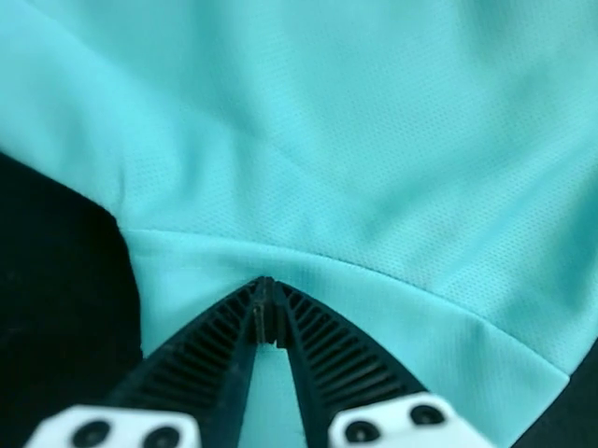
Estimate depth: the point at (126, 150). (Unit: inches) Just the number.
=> 5.0
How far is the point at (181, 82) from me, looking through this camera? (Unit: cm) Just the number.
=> 13.0
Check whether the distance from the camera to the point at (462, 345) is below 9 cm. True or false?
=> False.
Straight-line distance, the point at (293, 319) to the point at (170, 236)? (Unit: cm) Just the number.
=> 4.9
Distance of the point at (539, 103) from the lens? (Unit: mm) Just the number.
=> 136
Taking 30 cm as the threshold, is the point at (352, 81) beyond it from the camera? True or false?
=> False.
